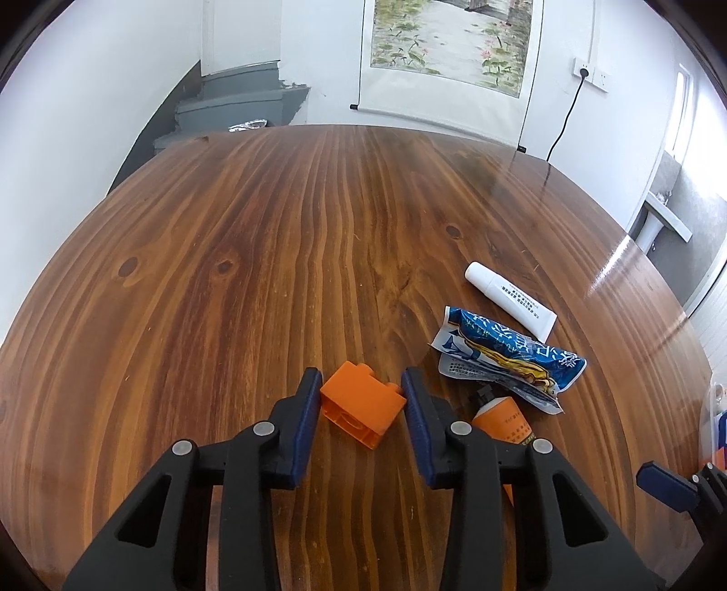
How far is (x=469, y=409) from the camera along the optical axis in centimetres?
13.7

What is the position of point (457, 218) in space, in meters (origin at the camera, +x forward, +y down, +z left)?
(0.268, -0.088, -0.102)

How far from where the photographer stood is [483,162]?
42.3cm

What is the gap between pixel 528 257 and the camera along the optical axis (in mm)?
236

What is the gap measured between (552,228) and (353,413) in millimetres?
339

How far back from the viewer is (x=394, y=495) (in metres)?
0.107

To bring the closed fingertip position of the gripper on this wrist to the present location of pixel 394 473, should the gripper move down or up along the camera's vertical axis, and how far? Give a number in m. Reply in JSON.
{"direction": "down", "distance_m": 0.045}

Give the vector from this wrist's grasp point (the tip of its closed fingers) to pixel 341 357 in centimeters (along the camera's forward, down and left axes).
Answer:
(2.5, -0.5, 1.0)

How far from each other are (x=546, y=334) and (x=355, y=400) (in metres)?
0.149

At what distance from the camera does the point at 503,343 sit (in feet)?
0.401

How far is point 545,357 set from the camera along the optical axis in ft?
0.376

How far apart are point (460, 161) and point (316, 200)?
288 millimetres

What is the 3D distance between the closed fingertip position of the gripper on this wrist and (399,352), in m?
0.038

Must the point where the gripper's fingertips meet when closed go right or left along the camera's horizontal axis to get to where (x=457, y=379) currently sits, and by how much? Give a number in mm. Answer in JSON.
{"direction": "right", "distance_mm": 57}

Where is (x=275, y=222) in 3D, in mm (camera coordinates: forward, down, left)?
(241, -74, 77)

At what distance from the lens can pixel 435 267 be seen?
0.696ft

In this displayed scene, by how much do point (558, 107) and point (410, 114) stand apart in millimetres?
645

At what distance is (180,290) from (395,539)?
21.0 centimetres

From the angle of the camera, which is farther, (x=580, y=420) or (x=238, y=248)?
(x=238, y=248)

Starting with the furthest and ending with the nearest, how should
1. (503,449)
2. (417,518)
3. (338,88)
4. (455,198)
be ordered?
(338,88), (455,198), (417,518), (503,449)

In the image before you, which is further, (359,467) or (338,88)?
(338,88)

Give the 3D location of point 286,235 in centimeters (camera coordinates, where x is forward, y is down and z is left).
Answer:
(22.8, -5.8, 6.2)

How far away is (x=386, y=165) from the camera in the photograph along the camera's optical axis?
1.158 feet

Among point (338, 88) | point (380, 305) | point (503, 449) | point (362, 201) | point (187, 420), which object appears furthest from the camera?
point (338, 88)

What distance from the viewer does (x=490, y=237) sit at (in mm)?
252

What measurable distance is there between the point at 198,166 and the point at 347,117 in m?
1.039
